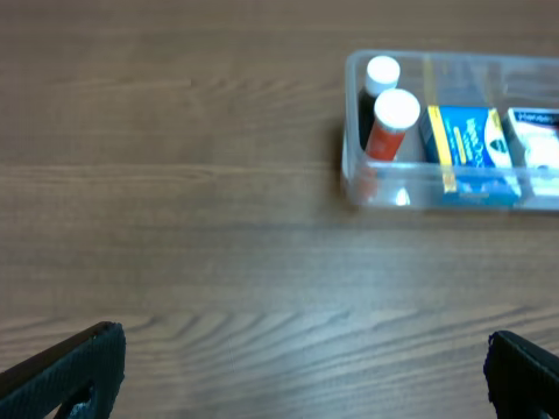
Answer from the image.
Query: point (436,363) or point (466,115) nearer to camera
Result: Point (436,363).
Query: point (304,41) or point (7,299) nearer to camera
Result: Point (7,299).
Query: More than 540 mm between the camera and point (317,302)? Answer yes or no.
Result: no
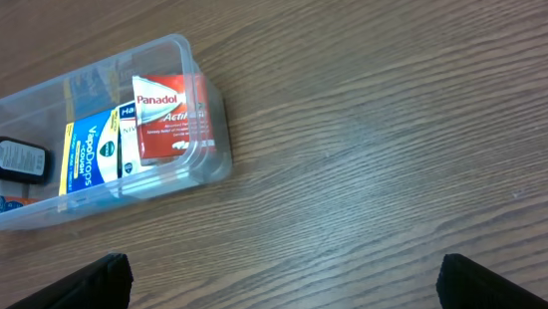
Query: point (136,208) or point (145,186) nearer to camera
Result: Point (145,186).
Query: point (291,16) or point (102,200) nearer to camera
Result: Point (102,200).
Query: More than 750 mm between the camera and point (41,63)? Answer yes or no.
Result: no
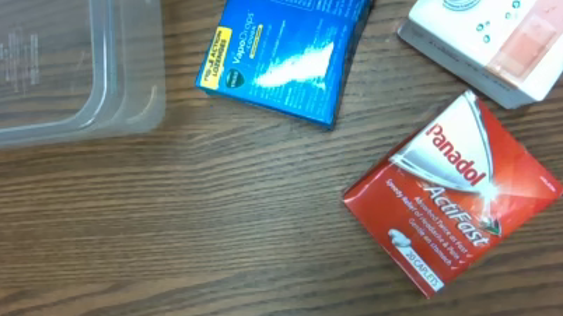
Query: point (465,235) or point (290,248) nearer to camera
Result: Point (465,235).
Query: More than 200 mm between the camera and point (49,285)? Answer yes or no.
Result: yes
